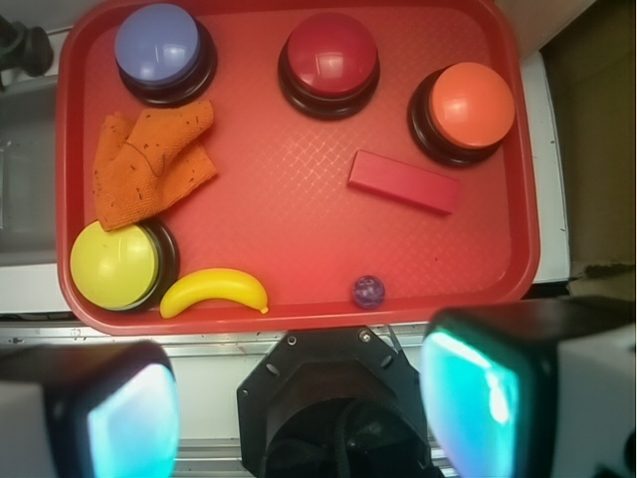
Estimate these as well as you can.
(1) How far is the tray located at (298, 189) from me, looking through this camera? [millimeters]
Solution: 286 mm.
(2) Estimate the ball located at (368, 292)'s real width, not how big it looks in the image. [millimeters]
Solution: 25 mm.
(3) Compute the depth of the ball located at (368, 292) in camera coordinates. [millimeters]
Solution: 261 mm.
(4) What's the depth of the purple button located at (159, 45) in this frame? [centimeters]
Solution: 25.7 cm.
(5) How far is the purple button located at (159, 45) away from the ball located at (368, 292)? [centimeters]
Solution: 26.3 cm.
